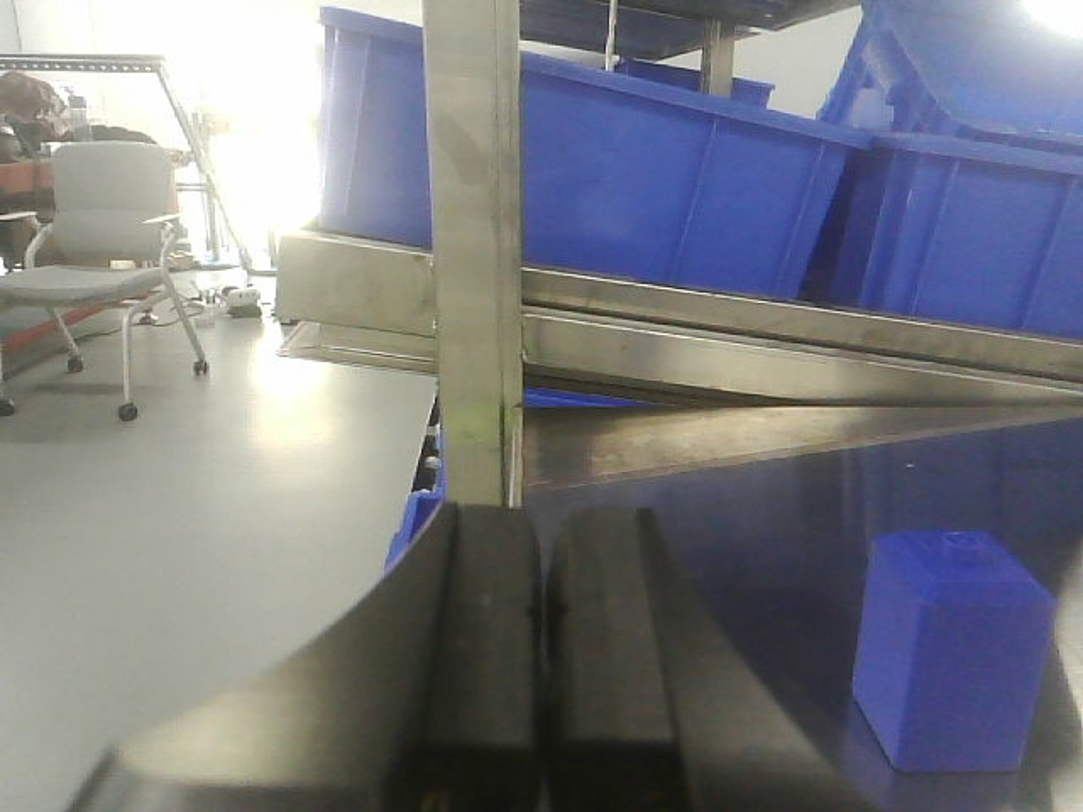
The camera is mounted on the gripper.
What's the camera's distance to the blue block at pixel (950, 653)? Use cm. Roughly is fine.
About 28cm
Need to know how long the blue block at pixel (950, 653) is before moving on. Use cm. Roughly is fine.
About 8cm
